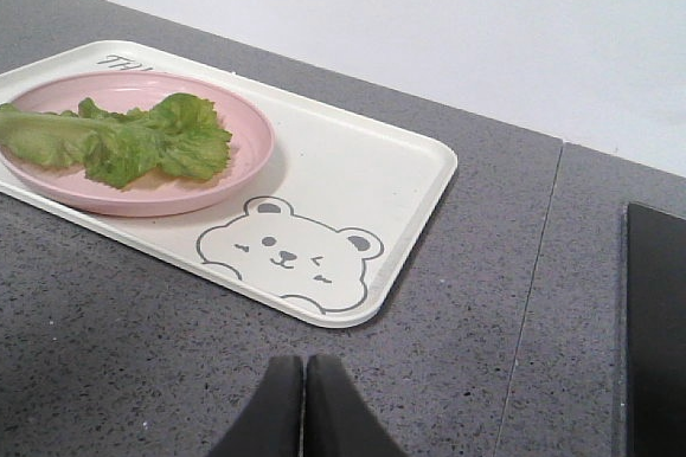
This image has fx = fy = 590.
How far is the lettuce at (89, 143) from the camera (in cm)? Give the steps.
Real size ≈ 15.5 cm
Endpoints: (8, 148), (230, 136)
Size in the image = √((230 − 8)² + (148 − 136)²) = 222 px
Distance from the camera = focal length × real size / size in the image = 590 × 15.5 / 222 = 41.2 cm
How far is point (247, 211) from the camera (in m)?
0.419
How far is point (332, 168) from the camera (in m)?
0.487
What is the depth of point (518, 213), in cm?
47.8
